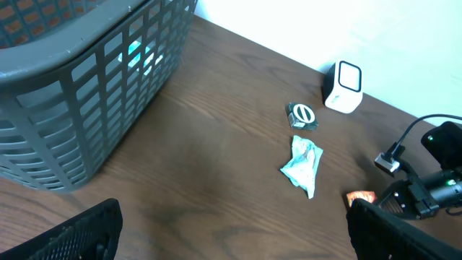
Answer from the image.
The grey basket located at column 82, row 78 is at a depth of 177 mm.
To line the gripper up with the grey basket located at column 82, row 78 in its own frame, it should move 114 mm left and 30 mm up.
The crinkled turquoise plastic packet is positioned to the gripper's right.
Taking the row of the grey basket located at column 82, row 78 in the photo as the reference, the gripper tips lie below it.
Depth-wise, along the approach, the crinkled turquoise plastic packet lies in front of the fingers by 295 mm.
